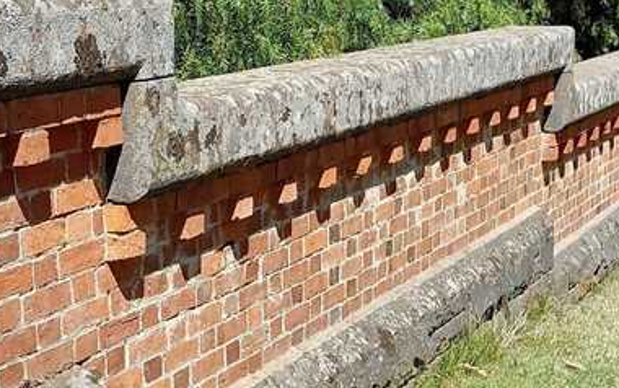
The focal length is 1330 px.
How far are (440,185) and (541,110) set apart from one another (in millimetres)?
1568

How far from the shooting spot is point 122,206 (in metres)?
3.91

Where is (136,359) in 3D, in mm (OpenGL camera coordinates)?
(-543, -519, -4129)

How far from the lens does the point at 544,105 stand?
7955 millimetres

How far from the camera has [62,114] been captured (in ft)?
11.8

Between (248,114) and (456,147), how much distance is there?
254cm

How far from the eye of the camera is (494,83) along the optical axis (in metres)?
6.78

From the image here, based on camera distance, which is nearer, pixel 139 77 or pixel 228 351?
pixel 139 77

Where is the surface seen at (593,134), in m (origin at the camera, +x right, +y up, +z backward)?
(1.87, 0.39, -9.11)

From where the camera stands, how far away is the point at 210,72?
905 cm

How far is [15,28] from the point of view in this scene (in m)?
3.24

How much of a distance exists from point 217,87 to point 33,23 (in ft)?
4.61

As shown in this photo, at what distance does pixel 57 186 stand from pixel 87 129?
0.19 meters

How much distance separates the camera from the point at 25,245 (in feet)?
11.7

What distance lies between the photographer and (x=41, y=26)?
3338 millimetres

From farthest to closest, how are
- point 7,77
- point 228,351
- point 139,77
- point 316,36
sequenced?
point 316,36 → point 228,351 → point 139,77 → point 7,77

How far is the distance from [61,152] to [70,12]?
1.34ft

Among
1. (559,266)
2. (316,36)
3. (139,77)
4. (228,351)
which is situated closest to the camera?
(139,77)

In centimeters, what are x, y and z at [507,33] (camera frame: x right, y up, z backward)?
(107, 87, -748)

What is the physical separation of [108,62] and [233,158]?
2.66ft

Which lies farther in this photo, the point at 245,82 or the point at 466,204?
the point at 466,204

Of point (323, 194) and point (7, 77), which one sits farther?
point (323, 194)

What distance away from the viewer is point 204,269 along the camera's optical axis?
14.8 ft
